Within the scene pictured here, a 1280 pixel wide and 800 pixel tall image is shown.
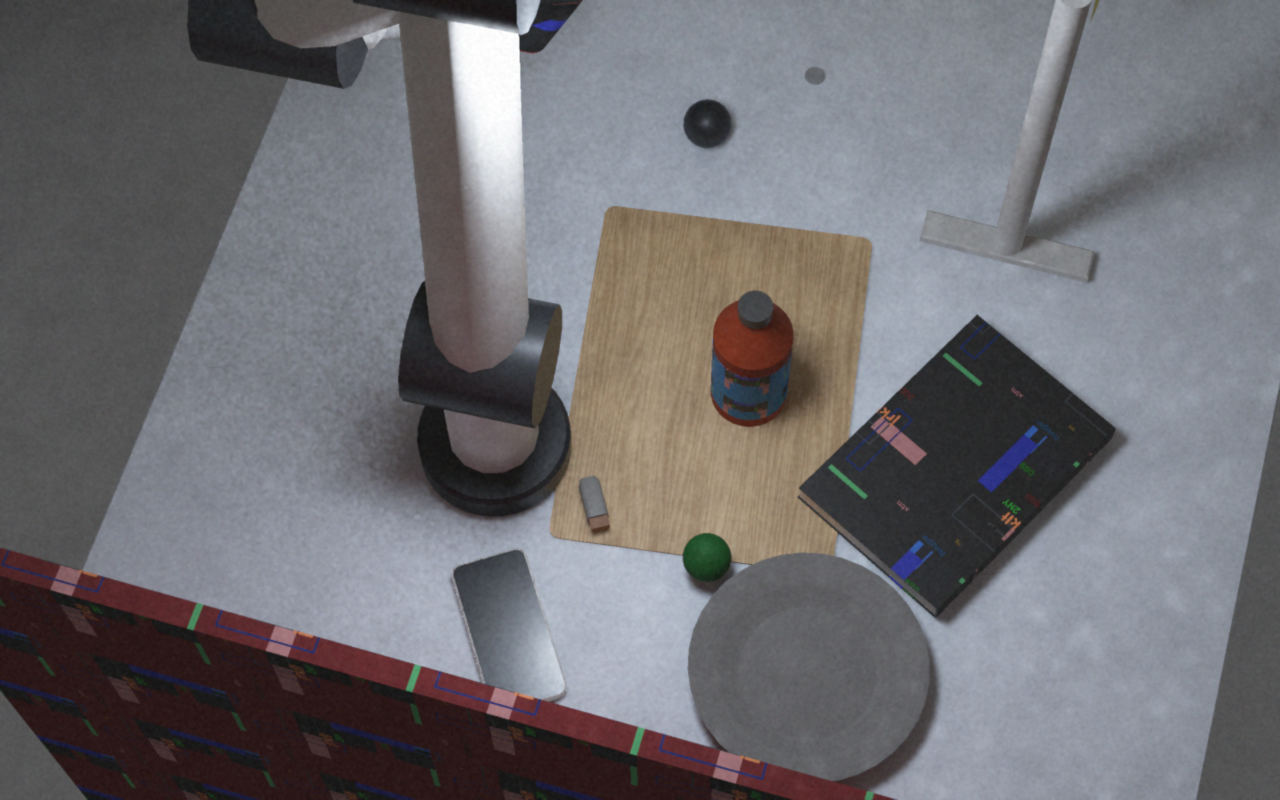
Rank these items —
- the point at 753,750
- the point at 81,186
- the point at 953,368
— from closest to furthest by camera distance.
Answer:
1. the point at 753,750
2. the point at 953,368
3. the point at 81,186

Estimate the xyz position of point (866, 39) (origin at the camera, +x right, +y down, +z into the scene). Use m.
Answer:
(0.222, -0.353, 2.344)

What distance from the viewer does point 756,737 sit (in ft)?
6.677

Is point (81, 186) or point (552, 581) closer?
point (552, 581)

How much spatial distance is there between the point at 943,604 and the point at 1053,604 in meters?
0.102

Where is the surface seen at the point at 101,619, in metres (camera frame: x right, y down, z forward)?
(-0.390, 0.159, 1.733)

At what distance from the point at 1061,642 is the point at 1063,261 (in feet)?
1.213

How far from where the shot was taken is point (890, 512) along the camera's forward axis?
210.6cm

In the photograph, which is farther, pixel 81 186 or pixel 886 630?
pixel 81 186

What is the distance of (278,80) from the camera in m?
3.358

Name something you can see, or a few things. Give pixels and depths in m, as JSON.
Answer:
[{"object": "phone", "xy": [508, 625], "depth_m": 2.082}, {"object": "plug", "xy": [594, 504], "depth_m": 2.118}]

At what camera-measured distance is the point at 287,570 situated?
211.4 centimetres

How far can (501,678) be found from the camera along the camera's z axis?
2.061 meters

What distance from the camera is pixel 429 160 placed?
1.708 m

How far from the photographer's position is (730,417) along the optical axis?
84.99 inches

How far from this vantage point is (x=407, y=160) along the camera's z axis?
7.513 feet

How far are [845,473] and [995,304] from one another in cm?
23.4

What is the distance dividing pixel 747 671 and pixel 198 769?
483 millimetres
